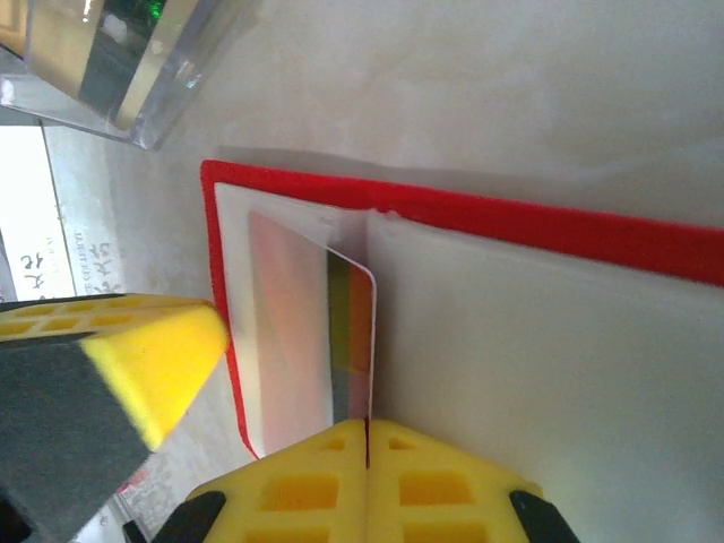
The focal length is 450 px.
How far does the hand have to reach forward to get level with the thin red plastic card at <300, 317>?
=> About 0.9 in
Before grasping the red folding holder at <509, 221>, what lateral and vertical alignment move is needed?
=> 0.9 in right, 2.0 in up
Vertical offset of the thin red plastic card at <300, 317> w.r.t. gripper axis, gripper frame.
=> 0.7 in up
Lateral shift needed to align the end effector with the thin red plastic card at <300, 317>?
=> 0.6 in left
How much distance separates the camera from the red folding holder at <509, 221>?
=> About 2.7 in
